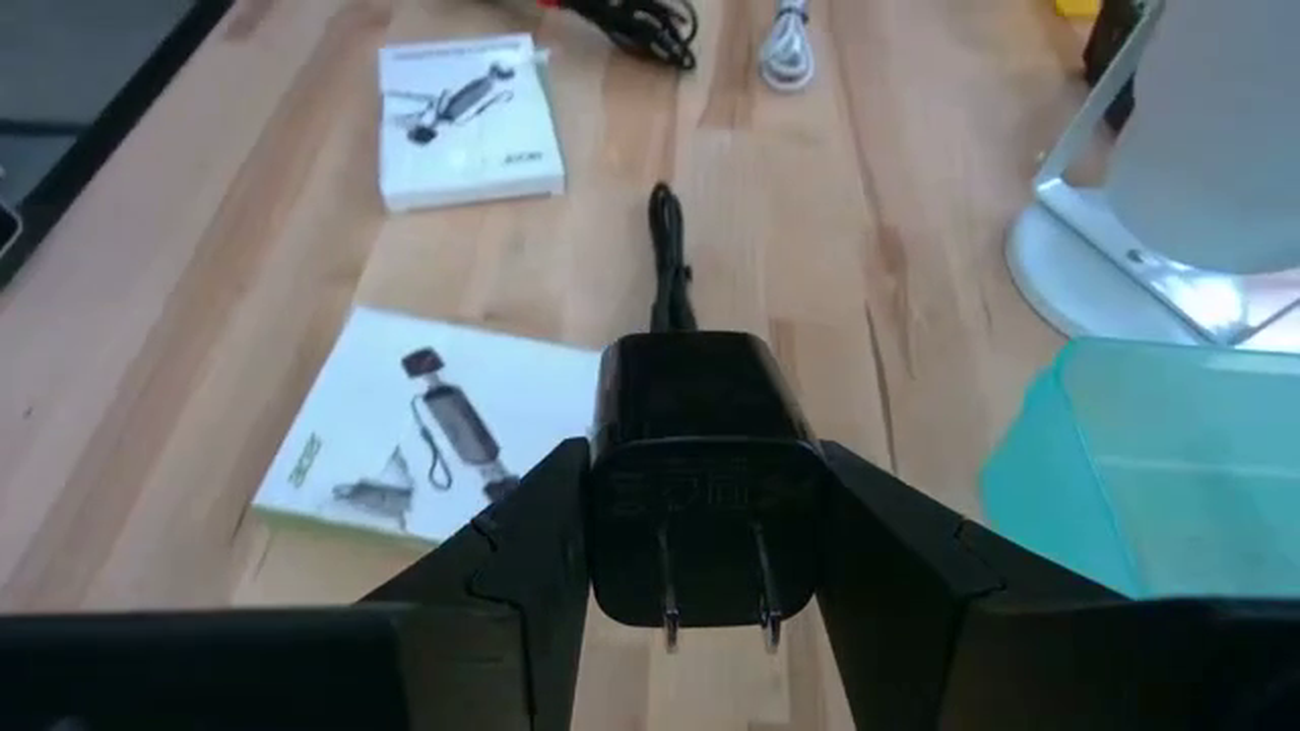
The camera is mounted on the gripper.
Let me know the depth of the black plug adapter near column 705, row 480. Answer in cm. 8.5 cm
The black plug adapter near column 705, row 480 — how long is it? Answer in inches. 1.8 in
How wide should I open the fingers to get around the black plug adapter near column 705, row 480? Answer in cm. 3.1 cm
